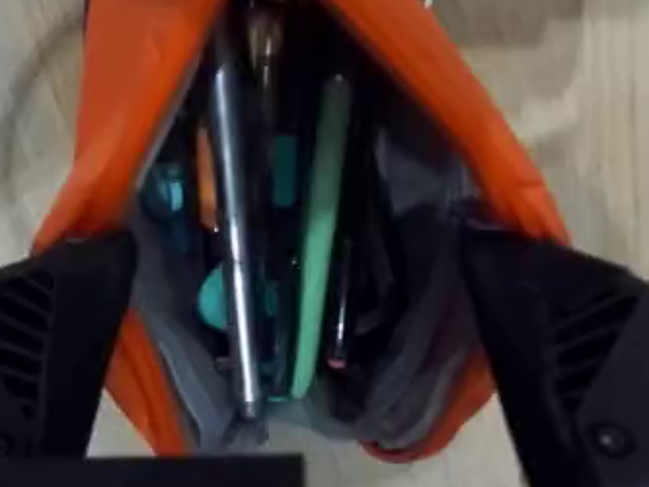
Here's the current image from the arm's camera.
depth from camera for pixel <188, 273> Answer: About 9.9 in.
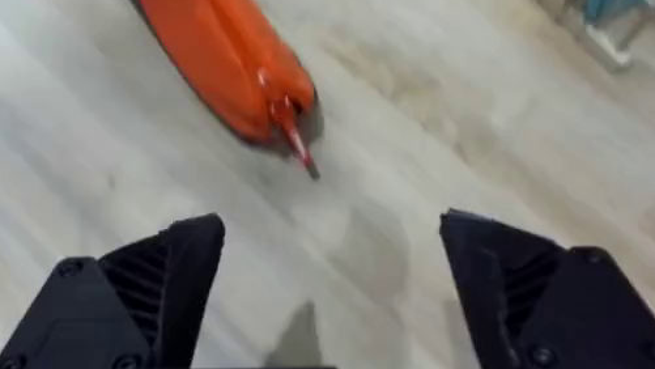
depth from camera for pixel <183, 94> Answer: About 17.0 in.
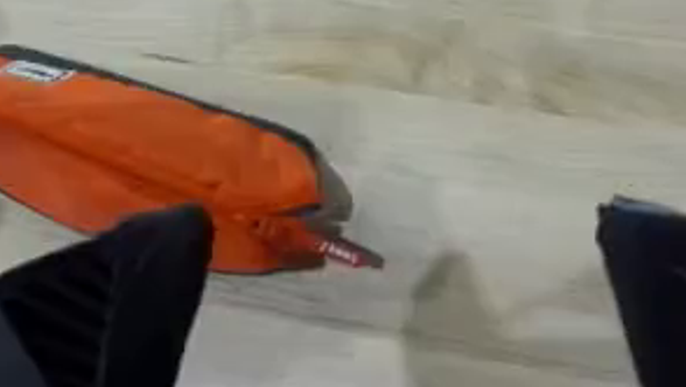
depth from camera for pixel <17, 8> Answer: About 21.0 in.
